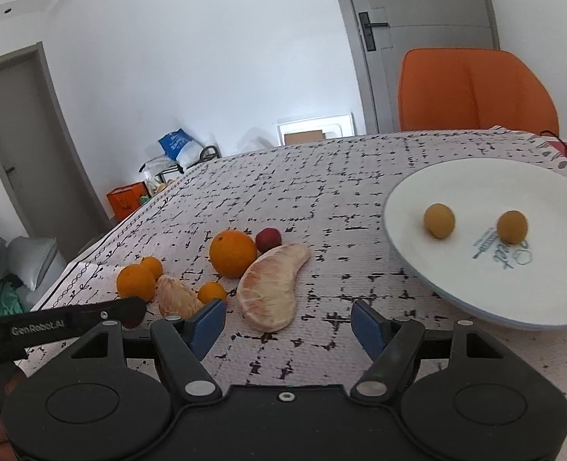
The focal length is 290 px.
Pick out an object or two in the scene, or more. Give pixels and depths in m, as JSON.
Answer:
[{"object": "plate", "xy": [474, 195], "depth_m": 0.224}, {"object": "large pomelo segment", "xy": [272, 285], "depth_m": 0.203}]

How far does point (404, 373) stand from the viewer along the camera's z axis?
61mm

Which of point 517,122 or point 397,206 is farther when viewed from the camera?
point 517,122

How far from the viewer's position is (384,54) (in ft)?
4.295

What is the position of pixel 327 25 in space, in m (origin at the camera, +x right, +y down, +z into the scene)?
(0.240, -1.128, 1.308)

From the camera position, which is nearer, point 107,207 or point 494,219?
point 494,219

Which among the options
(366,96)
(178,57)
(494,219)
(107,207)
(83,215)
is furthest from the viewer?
(107,207)

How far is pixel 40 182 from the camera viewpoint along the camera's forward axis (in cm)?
179.4

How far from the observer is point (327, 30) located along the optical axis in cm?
132.5

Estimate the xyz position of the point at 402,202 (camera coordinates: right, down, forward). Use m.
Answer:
(0.094, -0.022, 0.217)

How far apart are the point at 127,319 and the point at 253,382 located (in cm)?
8.9

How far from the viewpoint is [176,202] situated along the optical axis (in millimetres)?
439

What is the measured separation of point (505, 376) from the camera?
4.8 centimetres

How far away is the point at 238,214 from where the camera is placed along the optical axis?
33.1cm

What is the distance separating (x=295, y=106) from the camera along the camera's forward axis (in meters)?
1.643

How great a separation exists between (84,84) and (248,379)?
8.861ft

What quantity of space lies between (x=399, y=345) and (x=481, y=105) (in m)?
0.786

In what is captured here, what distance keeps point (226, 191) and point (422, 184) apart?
0.886 ft
